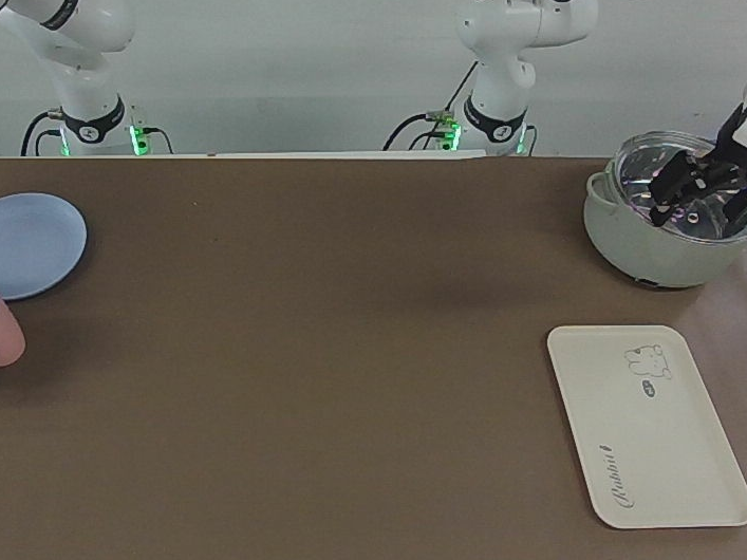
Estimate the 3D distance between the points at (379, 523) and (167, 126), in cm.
144.5
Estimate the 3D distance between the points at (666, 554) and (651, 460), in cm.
12.5
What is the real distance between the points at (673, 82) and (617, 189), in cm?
115.0
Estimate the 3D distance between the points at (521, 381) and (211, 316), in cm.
48.9
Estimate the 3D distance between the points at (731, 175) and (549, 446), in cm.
43.4
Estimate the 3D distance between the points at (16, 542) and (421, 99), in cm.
158.5
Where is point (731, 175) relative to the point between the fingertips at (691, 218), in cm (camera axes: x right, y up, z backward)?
-1.1, 3.5, 8.6
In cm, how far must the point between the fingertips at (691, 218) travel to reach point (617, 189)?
30.0
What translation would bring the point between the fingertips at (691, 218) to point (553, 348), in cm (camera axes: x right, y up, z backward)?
-6.0, -17.6, -25.5
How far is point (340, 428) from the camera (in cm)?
93.2
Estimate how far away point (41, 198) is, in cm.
114.5
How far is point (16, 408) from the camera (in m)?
0.939
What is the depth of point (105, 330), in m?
1.019
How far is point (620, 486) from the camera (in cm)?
88.1
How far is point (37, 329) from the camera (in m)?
1.017
